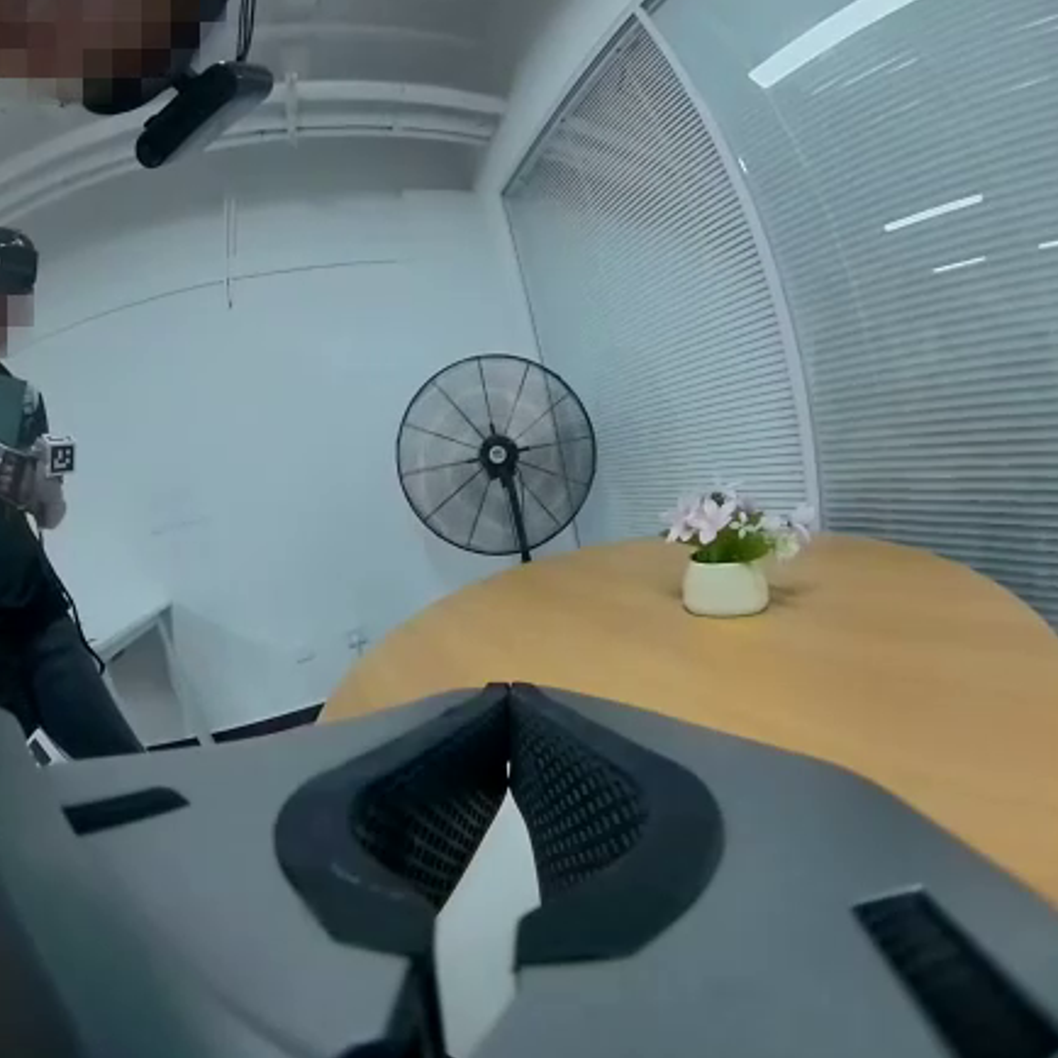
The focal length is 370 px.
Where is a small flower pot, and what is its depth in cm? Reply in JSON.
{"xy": [722, 591], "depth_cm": 45.7}
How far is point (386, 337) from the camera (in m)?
1.57
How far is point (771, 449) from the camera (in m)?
0.82
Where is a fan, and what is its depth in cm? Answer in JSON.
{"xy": [493, 435], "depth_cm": 140.6}
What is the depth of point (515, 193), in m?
1.46
